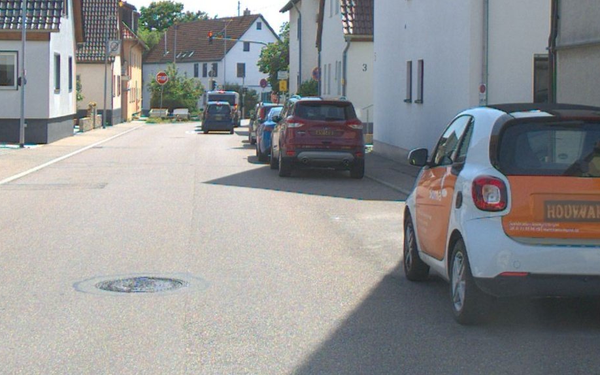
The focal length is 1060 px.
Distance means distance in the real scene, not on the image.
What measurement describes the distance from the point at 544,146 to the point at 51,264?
15.8ft

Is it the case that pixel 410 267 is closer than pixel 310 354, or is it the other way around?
pixel 310 354

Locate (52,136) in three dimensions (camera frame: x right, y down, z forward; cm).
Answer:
(-917, -176, 3863)

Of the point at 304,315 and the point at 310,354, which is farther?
the point at 304,315

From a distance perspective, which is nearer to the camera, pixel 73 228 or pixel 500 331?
pixel 500 331

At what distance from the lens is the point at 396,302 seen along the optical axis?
837 centimetres

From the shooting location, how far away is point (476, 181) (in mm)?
7666

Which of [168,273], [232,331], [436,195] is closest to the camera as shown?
[232,331]

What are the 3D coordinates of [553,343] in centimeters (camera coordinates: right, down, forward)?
(164, 96, 706)

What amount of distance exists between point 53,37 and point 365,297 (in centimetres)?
3155

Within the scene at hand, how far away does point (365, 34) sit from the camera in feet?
121

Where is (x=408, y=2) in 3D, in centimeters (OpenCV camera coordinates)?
(281, -457, 2738)

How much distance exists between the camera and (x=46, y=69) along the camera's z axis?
37.2 metres

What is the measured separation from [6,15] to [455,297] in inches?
1259

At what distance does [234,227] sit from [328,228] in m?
1.20

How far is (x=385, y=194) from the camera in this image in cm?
1868

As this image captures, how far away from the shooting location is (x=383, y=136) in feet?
102

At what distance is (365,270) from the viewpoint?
994 centimetres

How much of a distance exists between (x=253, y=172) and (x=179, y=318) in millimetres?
16340

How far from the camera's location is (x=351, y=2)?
38.0m

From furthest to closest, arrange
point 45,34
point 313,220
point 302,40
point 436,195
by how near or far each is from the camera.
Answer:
point 302,40, point 45,34, point 313,220, point 436,195

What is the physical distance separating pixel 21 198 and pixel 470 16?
9.53 metres

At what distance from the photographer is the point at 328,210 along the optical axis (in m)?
15.6
